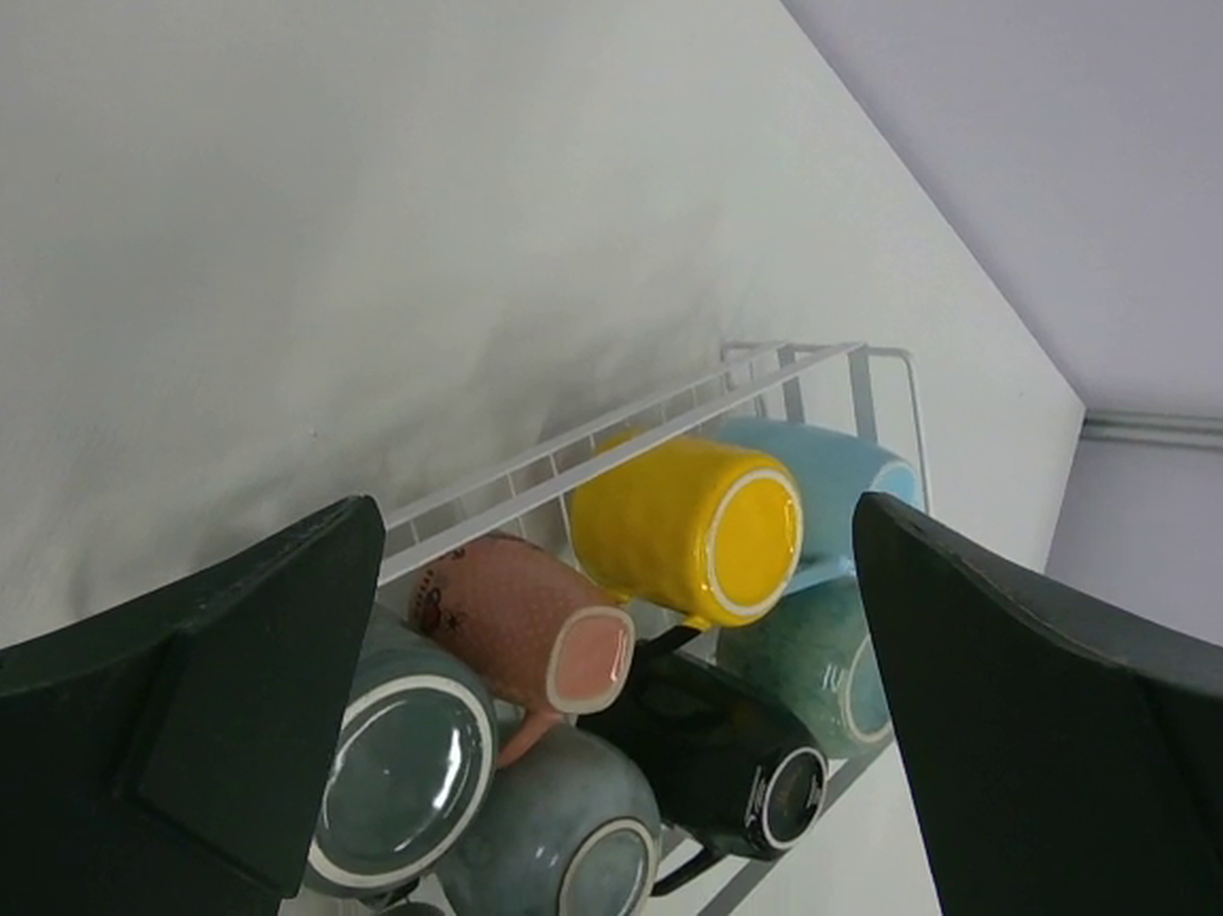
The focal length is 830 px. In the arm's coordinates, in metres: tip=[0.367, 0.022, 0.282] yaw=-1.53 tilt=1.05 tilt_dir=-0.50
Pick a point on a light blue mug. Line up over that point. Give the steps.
Light blue mug: pixel (836, 469)
Going straight down, the gripper lands at: (207, 445)
Error right in the image: about 0.263 m
Error up in the image: about -0.019 m
Image right, in the arm's axes = (cos(yaw), sin(yaw)) = (cos(-1.53), sin(-1.53)) = (0.041, -0.999)
Image up, in the arm's axes = (-sin(yaw), cos(yaw)) = (0.999, 0.041)
Move = error right * image right + error up * image up = 0.263 * (0.041, -0.999) + (-0.019) * (0.999, 0.041) = (-0.008, -0.264) m
New position = tip + move = (0.367, 0.022) + (-0.008, -0.264) = (0.359, -0.242) m
Distance to move = sqrt((-0.008)^2 + (-0.264)^2) = 0.264 m
Already lined up (within 0.02 m)? 0.264 >= 0.02, so no
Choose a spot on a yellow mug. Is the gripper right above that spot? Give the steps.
Yellow mug: pixel (689, 529)
Going straight down, the gripper lands at: (207, 445)
Error right in the image: about 0.164 m
Error up in the image: about -0.039 m
Image right, in the arm's axes = (cos(yaw), sin(yaw)) = (cos(-1.53), sin(-1.53)) = (0.041, -0.999)
Image up, in the arm's axes = (-sin(yaw), cos(yaw)) = (0.999, 0.041)
Move = error right * image right + error up * image up = 0.164 * (0.041, -0.999) + (-0.039) * (0.999, 0.041) = (-0.032, -0.165) m
New position = tip + move = (0.367, 0.022) + (-0.032, -0.165) = (0.335, -0.143) m
Distance to move = sqrt((-0.032)^2 + (-0.165)^2) = 0.168 m
Lined up (within 0.02 m)? 0.168 >= 0.02, so no
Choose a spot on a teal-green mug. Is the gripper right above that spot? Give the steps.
Teal-green mug: pixel (806, 656)
Going straight down, the gripper lands at: (207, 445)
Error right in the image: about 0.273 m
Error up in the image: about -0.123 m
Image right, in the arm's axes = (cos(yaw), sin(yaw)) = (cos(-1.53), sin(-1.53)) = (0.041, -0.999)
Image up, in the arm's axes = (-sin(yaw), cos(yaw)) = (0.999, 0.041)
Move = error right * image right + error up * image up = 0.273 * (0.041, -0.999) + (-0.123) * (0.999, 0.041) = (-0.112, -0.278) m
New position = tip + move = (0.367, 0.022) + (-0.112, -0.278) = (0.255, -0.256) m
Distance to move = sqrt((-0.112)^2 + (-0.278)^2) = 0.300 m
Lined up (within 0.02 m)? 0.300 >= 0.02, so no
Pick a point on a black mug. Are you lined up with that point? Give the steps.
Black mug: pixel (736, 768)
Going straight down, the gripper lands at: (207, 445)
Error right in the image: about 0.181 m
Error up in the image: about -0.147 m
Image right, in the arm's axes = (cos(yaw), sin(yaw)) = (cos(-1.53), sin(-1.53)) = (0.041, -0.999)
Image up, in the arm's axes = (-sin(yaw), cos(yaw)) = (0.999, 0.041)
Move = error right * image right + error up * image up = 0.181 * (0.041, -0.999) + (-0.147) * (0.999, 0.041) = (-0.139, -0.187) m
New position = tip + move = (0.367, 0.022) + (-0.139, -0.187) = (0.228, -0.165) m
Distance to move = sqrt((-0.139)^2 + (-0.187)^2) = 0.233 m
Lined up (within 0.02 m)? 0.233 >= 0.02, so no
